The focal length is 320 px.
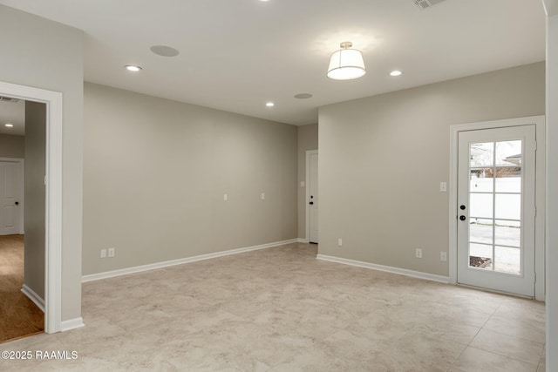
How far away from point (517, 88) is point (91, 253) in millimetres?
5985

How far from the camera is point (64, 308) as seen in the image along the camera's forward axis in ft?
9.62

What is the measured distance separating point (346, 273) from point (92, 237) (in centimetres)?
374

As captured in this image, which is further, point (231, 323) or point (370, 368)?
point (231, 323)

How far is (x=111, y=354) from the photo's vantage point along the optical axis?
2529 mm

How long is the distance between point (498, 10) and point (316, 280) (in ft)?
11.8

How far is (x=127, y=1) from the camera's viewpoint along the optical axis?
260cm

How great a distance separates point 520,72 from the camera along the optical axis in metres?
3.91

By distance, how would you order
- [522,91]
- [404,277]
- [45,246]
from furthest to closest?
[404,277] > [522,91] > [45,246]

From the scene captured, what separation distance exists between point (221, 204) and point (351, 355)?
415 centimetres

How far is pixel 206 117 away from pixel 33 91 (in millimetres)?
3341

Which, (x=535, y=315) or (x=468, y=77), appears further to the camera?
(x=468, y=77)

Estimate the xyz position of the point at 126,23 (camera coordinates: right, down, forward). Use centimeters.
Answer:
(-139, -149, 294)

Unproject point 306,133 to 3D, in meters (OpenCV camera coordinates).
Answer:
(0.65, -1.24, 7.62)

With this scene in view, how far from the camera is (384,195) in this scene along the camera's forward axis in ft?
16.7

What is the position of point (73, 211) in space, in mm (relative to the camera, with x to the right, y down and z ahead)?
(-1897, 234, 2979)

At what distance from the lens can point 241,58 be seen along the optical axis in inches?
147

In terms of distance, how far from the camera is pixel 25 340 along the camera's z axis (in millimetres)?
2736

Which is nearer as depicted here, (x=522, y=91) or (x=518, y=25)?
(x=518, y=25)

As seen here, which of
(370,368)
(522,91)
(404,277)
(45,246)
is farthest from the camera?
(404,277)

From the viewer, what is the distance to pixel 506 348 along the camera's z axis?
8.70ft

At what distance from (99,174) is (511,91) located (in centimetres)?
557

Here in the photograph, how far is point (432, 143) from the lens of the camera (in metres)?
4.59
